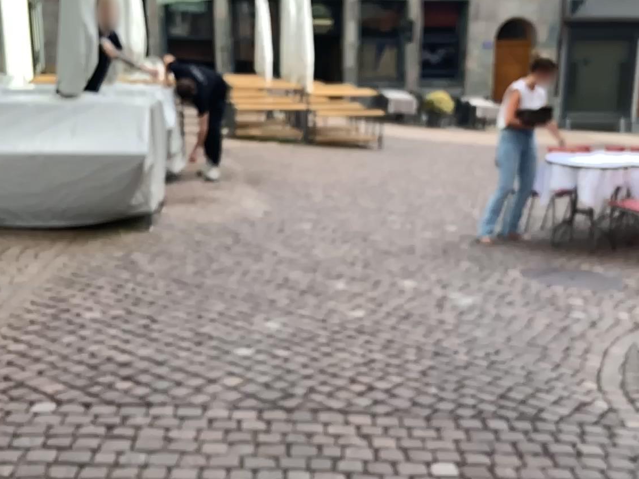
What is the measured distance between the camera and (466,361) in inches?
172

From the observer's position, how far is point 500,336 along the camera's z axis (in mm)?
4835

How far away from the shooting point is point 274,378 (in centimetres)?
397

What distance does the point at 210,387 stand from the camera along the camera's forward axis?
382 centimetres

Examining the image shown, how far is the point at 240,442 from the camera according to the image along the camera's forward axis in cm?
327

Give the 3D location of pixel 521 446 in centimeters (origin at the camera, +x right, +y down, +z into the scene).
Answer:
(75, 78, 335)

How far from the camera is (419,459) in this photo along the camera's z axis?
126 inches

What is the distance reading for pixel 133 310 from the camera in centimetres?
491

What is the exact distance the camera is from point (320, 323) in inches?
191

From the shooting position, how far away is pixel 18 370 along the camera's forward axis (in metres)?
3.92
